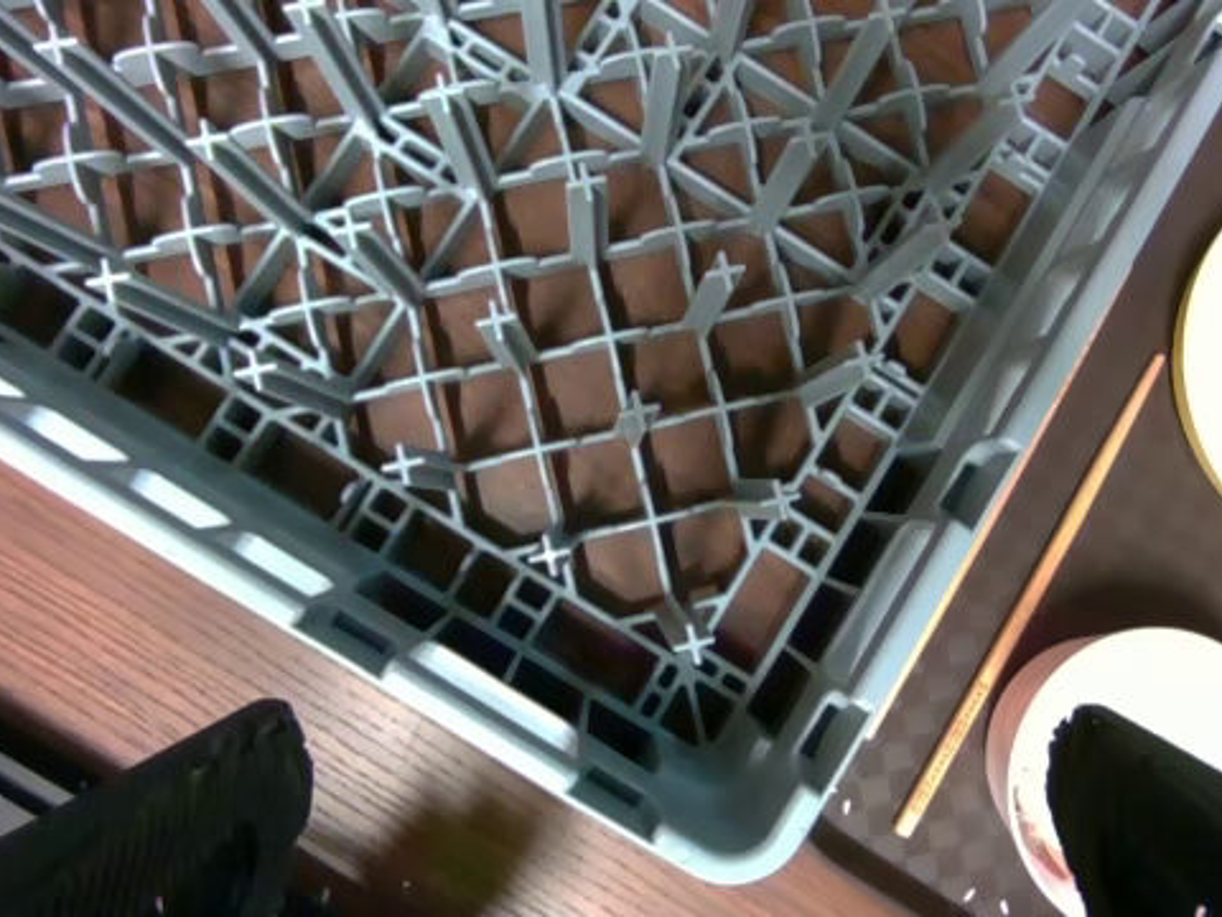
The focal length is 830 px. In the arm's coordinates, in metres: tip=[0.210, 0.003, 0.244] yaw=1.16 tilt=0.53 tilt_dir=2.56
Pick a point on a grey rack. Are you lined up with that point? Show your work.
Grey rack: at (215, 278)
Going straight down, the gripper lands at: (605, 581)
Gap right in the picture: about -0.160 m
Gap up in the picture: about 0.120 m
Picture right, in the arm's axes = (cos(yaw), sin(yaw)) = (cos(1.16), sin(1.16)) = (0.399, 0.917)
Picture up, in the arm's axes = (-sin(yaw), cos(yaw)) = (-0.917, 0.399)
Move = gap right * picture right + gap up * picture up = -0.160 * (0.399, 0.917) + 0.120 * (-0.917, 0.399) = (-0.174, -0.099) m
Goal = tip + move = (0.210, 0.003) + (-0.174, -0.099) = (0.036, -0.096) m
Distance to move = sqrt((-0.174)^2 + (-0.099)^2) = 0.200 m
Lined up (within 0.02 m)? 0.200 >= 0.02, so no
